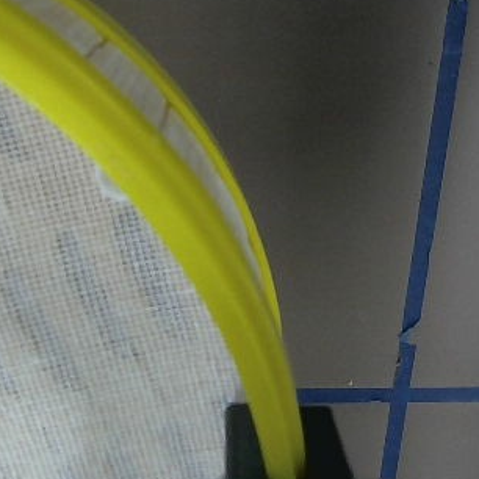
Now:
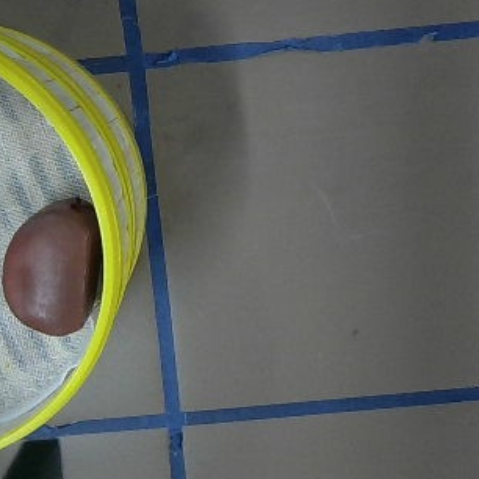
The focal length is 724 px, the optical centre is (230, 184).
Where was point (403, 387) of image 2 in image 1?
hidden
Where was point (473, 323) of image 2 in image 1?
[350, 319]
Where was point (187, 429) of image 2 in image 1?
out of view
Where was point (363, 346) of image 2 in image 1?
hidden
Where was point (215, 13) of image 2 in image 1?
out of view
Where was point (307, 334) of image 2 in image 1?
hidden
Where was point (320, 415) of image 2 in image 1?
hidden
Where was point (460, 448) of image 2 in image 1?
hidden
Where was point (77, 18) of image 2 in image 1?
out of view
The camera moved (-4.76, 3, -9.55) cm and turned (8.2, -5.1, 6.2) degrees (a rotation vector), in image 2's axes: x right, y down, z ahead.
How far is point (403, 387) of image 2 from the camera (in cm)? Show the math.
Match in image 1: hidden, so can't triangulate
Estimated depth ≈ 48.7 cm
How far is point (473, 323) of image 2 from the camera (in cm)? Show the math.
Match in image 1: (350, 319)
Lens distortion: small
Corrected for the turn = (350, 319) rotated by (-8.2, 5.1, -6.2) degrees = (444, 415)
Disparity in y = 415 - 323 = 92 px
Pixels from centre = 415 - 184 = 231 px
Depth = (focal length * move down - pixels from centre * move ahead) / disparity = (724 * 3 - 231 * (-9.55)) / 92 = (2172 - (-2206.05)) / 92 = 4378.05 / 92 = 47.6 cm
